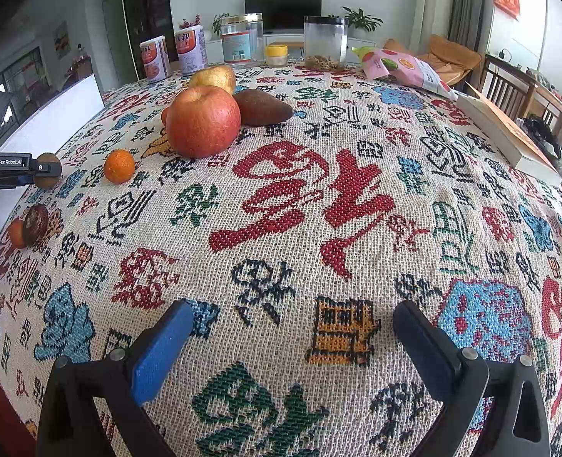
the snack bag near column 403, row 67 depth (from camera):
0.310 m
which farther point column 286, row 167 or point column 348, row 261:
point column 286, row 167
point column 405, row 157 distance to camera:
0.186 m
point column 128, row 269 depth value:
0.128 m
closest to lens, point column 256, row 370 or point column 487, row 259:
point column 256, row 370
distance from camera to point column 201, row 209:
0.157 m
